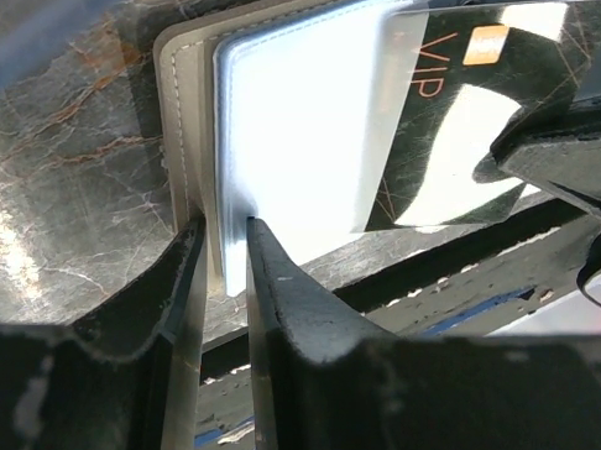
[request] What lateral offset separates the black card at pixel [491, 100] from the gripper's fingertips? A rough figure will do.
[reply] It's 3 in to the right.
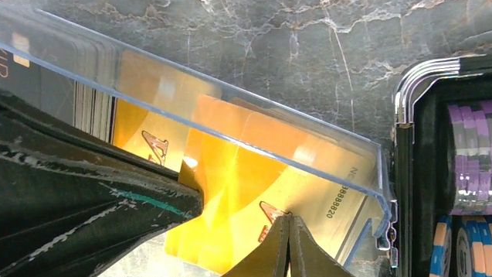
[request] What lateral offset separates the black card at pixel [6, 63] from the gripper's fingertips? A rough figure will do.
[reply] It's 5 in to the left.
